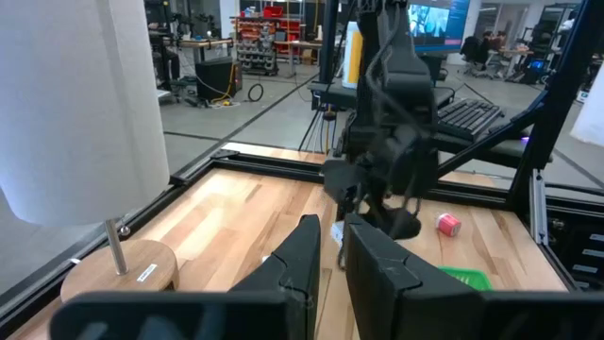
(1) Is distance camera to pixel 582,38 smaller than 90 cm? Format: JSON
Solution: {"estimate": true}
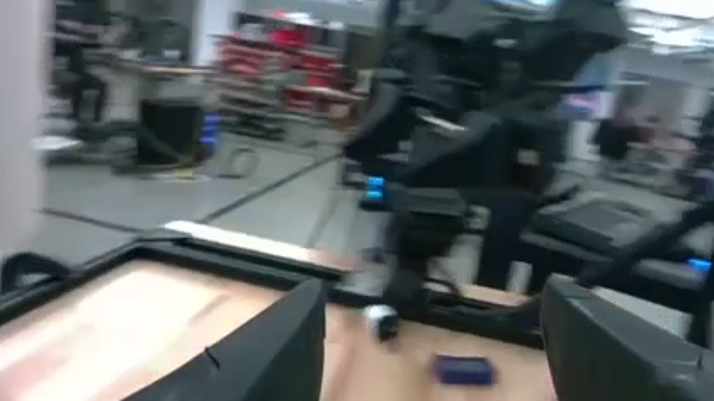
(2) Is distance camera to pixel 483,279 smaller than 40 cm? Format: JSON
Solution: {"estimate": false}
